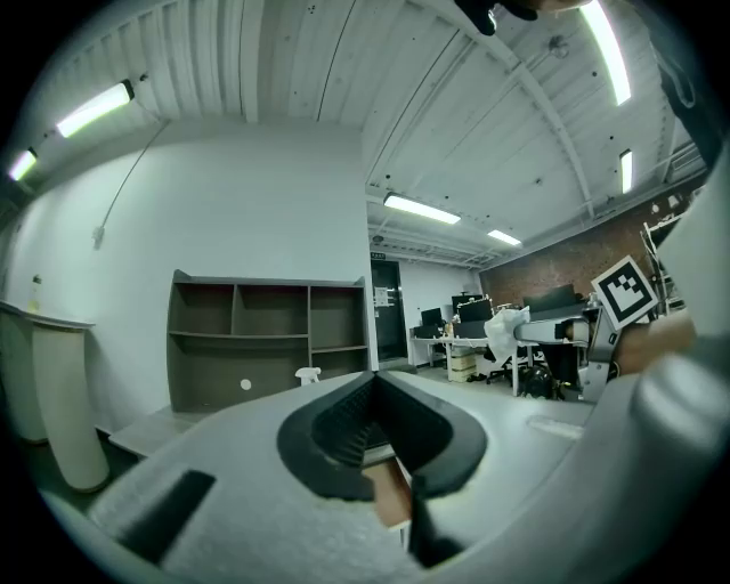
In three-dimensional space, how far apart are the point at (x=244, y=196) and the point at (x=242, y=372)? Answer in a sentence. The distance is about 925 millimetres.
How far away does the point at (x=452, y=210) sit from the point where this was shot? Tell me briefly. 2579 millimetres.
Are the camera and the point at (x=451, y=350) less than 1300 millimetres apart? No.
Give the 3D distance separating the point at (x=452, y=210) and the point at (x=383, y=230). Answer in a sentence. It's about 1224 millimetres.
